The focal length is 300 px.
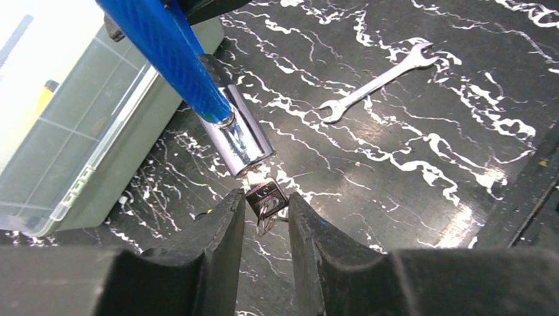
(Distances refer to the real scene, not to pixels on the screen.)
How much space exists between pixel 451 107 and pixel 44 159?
520 millimetres

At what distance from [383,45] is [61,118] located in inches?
17.40

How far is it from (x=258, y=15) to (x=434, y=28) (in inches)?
10.97

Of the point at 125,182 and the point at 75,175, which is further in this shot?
the point at 125,182

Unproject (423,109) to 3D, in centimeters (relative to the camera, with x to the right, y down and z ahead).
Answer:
(19.5, -6.5, 41.2)

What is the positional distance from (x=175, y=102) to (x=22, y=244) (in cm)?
39.2

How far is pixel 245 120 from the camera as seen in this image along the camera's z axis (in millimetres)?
137

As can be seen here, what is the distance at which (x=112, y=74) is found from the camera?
0.369 metres

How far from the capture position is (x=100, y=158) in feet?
1.290

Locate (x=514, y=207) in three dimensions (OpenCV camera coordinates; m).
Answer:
(0.279, 0.059, 0.359)

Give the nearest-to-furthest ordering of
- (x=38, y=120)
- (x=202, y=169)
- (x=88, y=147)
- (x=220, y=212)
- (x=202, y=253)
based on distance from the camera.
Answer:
(x=202, y=253) < (x=220, y=212) < (x=38, y=120) < (x=88, y=147) < (x=202, y=169)

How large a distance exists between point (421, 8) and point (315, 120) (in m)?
0.228

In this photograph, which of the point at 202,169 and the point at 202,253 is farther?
the point at 202,169

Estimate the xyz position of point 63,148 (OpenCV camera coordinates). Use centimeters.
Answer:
(-26.9, -1.2, 36.1)

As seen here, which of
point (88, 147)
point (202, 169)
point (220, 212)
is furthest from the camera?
point (202, 169)

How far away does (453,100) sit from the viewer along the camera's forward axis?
1.329 feet

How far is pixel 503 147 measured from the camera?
14.85 inches

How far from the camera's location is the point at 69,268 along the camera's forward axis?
3.2 cm

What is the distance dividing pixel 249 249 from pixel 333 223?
0.125 metres

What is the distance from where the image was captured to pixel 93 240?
1.612 feet

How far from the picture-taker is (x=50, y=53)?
12.80 inches

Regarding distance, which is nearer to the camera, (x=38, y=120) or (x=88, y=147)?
(x=38, y=120)

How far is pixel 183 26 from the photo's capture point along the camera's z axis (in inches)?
5.96
